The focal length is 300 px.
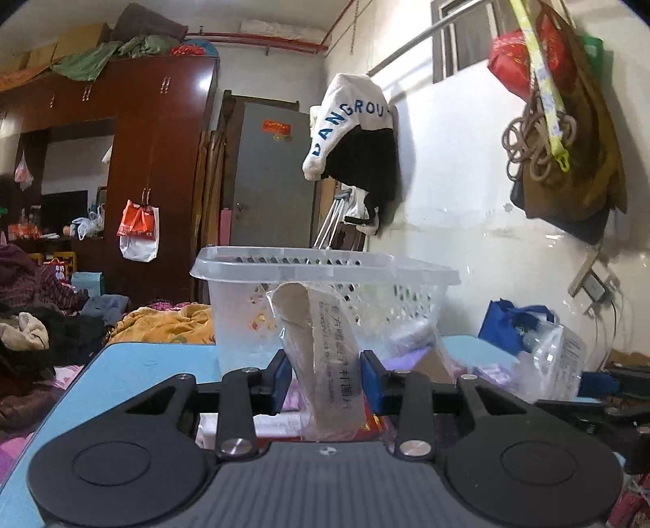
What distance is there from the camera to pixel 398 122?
1354 millimetres

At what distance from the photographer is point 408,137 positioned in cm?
127.9

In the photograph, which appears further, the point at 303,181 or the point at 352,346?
the point at 303,181

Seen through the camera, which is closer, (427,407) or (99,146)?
(427,407)

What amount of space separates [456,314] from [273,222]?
2.021m

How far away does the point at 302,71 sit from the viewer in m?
2.545

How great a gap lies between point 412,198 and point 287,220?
1.626 metres

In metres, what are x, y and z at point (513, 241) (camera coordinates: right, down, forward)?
(0.557, -0.139, 0.764)

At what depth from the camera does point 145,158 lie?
189.8 centimetres

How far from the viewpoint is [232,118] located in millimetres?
2454

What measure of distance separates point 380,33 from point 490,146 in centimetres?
138.6

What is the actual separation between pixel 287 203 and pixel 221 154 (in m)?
0.778

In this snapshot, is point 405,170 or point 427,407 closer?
point 427,407

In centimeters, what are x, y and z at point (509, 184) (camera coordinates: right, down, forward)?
(56.5, -31.8, 76.4)

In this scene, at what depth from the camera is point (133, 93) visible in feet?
5.601

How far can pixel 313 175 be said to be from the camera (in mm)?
1250

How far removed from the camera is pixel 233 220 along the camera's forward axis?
2.538 metres
